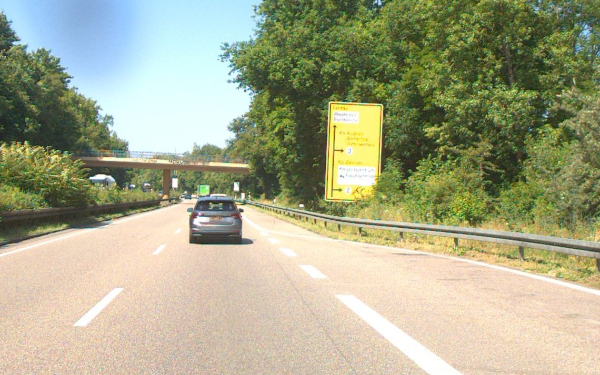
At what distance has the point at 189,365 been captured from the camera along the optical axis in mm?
7554

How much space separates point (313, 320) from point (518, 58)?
3412 cm

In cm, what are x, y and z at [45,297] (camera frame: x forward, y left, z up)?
(1221, 372, -153)

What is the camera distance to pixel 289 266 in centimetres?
1860

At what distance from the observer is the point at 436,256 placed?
22.4m

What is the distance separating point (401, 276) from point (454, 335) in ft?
22.8

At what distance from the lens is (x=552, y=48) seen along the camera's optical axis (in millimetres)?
37946

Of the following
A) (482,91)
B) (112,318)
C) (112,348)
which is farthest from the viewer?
(482,91)

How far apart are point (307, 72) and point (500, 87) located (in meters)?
14.2

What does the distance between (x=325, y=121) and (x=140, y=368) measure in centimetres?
4339

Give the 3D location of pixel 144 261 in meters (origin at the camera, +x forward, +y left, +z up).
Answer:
(19.22, 3.55, -1.61)

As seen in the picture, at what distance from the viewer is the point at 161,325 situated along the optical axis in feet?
32.5

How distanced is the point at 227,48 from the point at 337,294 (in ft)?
138

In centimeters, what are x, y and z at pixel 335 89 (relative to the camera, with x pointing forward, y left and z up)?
(5061, -205, 552)

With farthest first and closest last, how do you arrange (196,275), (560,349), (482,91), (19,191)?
(482,91) > (19,191) > (196,275) > (560,349)

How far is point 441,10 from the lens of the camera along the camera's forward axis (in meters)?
40.3

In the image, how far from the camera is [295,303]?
12.4 metres

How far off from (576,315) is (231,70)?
1732 inches

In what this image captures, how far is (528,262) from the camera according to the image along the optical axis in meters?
20.3

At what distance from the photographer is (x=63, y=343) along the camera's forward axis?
8.50 metres

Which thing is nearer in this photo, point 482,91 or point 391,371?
point 391,371

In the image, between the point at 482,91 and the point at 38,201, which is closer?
the point at 38,201

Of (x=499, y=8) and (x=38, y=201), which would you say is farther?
(x=499, y=8)
